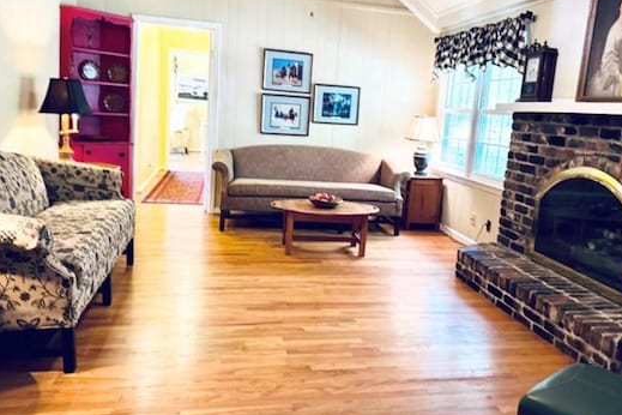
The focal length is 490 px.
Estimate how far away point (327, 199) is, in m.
4.328
